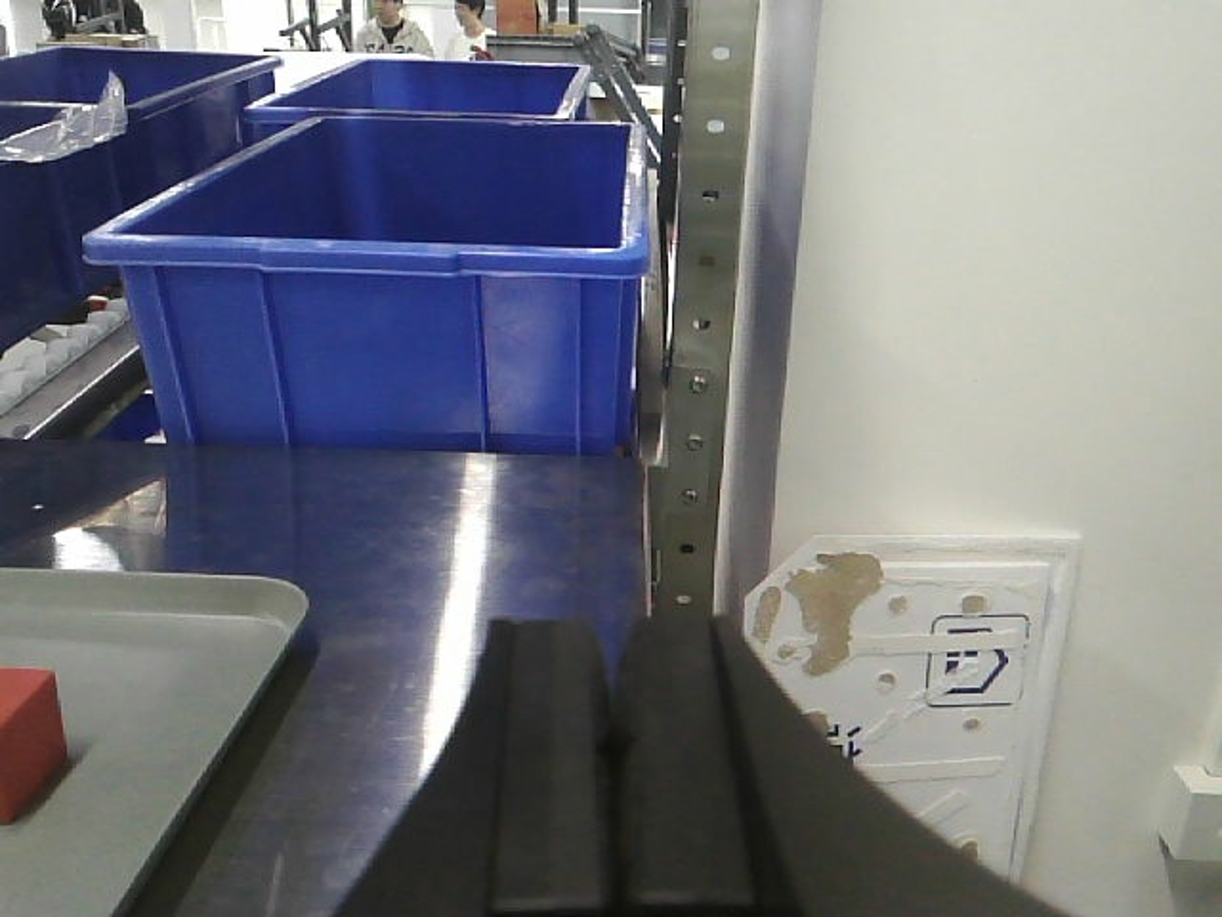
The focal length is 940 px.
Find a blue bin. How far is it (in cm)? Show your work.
Location: (371, 281)
Edge pixels: (125, 275), (639, 289)
Span in pixels = √((639 - 125)² + (289 - 275)²) = 514 px
Physical span ≈ 32.4 cm
Distance = focal length · physical span / span in pixels = 940 · 32.4 / 514 = 59.3 cm
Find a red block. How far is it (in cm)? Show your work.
Location: (31, 721)
Edge pixels: (33, 669), (33, 801)
Span in pixels = 801 - 669 = 132 px
Physical span ≈ 4.4 cm
Distance = focal length · physical span / span in pixels = 940 · 4.4 / 132 = 31.3 cm
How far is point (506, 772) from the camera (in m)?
0.084
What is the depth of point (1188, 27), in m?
0.733
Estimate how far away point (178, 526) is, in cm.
52.7
